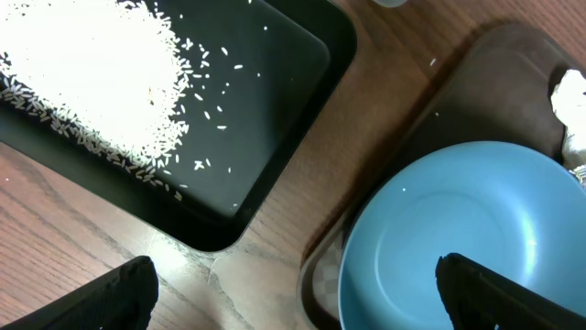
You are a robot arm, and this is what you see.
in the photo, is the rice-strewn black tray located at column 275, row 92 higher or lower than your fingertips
Higher
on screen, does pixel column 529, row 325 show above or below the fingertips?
Below
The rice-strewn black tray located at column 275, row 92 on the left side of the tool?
Yes
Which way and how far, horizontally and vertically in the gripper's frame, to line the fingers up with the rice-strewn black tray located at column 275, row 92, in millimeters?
Left by 15mm, then up by 22mm
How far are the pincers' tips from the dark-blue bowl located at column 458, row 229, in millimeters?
212mm
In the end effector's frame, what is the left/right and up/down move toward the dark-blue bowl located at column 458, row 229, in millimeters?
Right by 140mm, then down by 88mm
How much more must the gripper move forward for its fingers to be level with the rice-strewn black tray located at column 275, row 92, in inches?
6.3in
